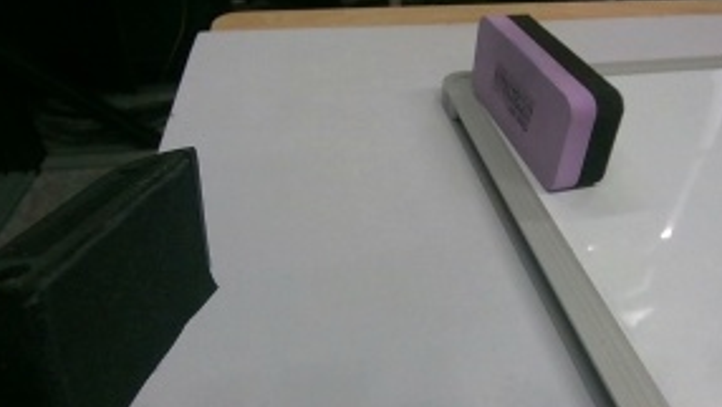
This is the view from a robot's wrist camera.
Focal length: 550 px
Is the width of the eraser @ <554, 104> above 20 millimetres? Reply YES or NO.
YES
